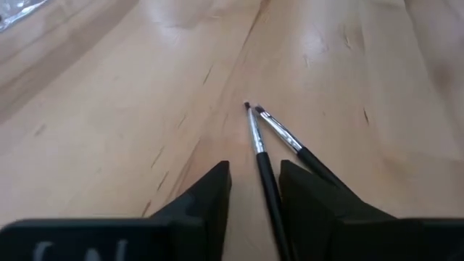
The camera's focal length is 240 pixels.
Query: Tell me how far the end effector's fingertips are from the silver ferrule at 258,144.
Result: About 21 millimetres straight-line.
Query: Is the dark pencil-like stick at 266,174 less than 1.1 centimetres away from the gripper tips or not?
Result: No
